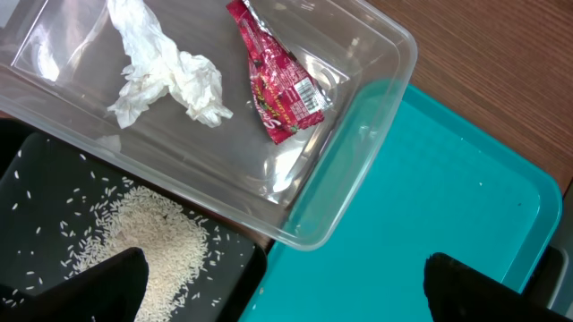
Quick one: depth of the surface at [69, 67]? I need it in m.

Roughly 0.278 m

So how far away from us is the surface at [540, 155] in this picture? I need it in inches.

Roughly 14.5 in

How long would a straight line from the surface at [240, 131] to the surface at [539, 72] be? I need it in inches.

Roughly 14.9 in

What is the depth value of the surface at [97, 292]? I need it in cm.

Roughly 7.1 cm

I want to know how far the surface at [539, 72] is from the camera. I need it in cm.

Roughly 36.0 cm

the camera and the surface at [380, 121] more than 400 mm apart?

No

